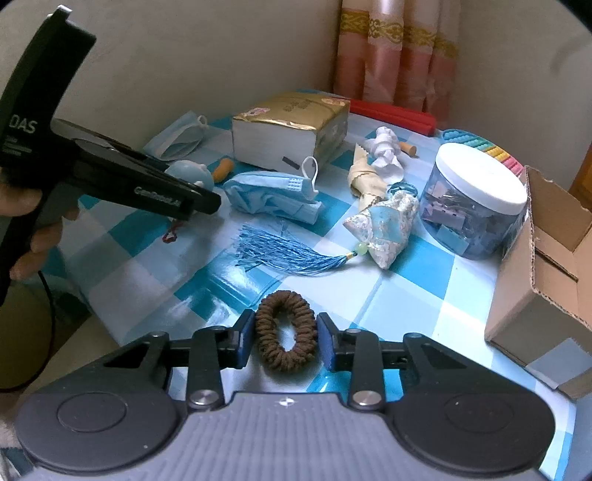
<question>What's the range from the camera to the toy at pixel column 188, row 171? Answer in a sentence.</question>
<answer>Along the camera's viewing axis, the toy at pixel column 188, row 171 is 0.205 m out.</answer>
<question>What's the range from the camera to the brown hair scrunchie at pixel column 266, row 333? Answer in a sentence.</question>
<answer>Along the camera's viewing axis, the brown hair scrunchie at pixel column 266, row 333 is 0.144 m out.</answer>
<question>What's the range from the camera to point column 408, row 70? Answer in a sentence.</question>
<answer>Along the camera's viewing axis, point column 408, row 70 is 0.504 m out.</answer>
<question>What's the range from the camera to point column 386, row 307? Answer in a sentence.</question>
<answer>Along the camera's viewing axis, point column 386, row 307 is 0.178 m out.</answer>
<question>What's the range from the camera to point column 150, row 110? Answer in a sentence.</question>
<answer>Along the camera's viewing axis, point column 150, row 110 is 0.291 m out.</answer>
<question>What's the range from the camera to point column 423, row 217? Answer in a sentence.</question>
<answer>Along the camera's viewing axis, point column 423, row 217 is 0.239 m out.</answer>
